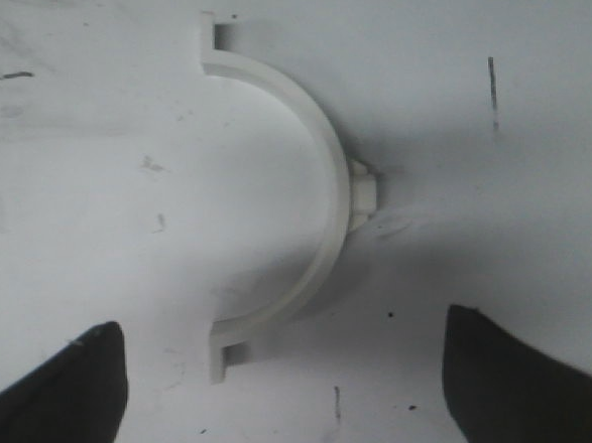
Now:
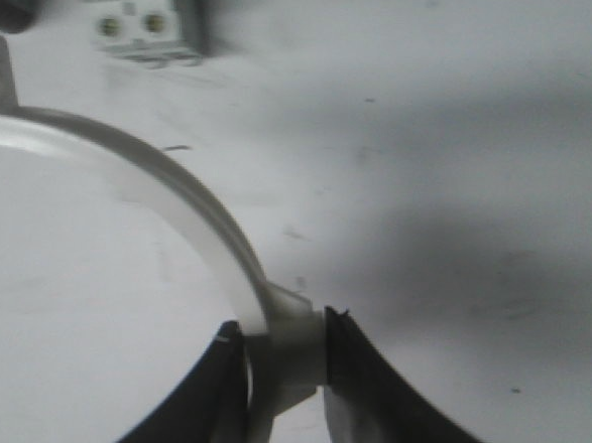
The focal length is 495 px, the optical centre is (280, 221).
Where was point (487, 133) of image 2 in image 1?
[340, 44]
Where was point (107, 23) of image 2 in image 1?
out of view
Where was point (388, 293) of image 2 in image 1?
[259, 218]
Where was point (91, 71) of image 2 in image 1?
out of view
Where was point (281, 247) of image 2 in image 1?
[139, 178]
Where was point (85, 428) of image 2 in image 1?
out of view
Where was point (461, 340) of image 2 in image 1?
[338, 261]
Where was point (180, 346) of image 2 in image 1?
[27, 305]
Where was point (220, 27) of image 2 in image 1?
out of view
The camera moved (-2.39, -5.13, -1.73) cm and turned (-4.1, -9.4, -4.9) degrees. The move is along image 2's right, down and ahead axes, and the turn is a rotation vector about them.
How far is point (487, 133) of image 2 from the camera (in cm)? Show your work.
Same point in image 1: (340, 44)
Lens distortion: small
With the camera's turn undone = (340, 44) rotated by (4.1, 9.4, 4.9) degrees = (446, 5)
Disparity in y = 5 − 133 = -128 px
Pixels from centre = 5 − 221 = -216 px
Depth = (focal length × move down − pixels from centre × move ahead) ÷ disparity = (495 × (-5.13) − (-216) × (-1.73)) ÷ (-128) = (-2539.35 − 373.68) ÷ (-128) = -2913.03 ÷ (-128) = 22.8 cm
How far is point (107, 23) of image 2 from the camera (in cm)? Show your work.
Same point in image 1: out of view, so can't triangulate
Estimated depth ≈ 19.3 cm
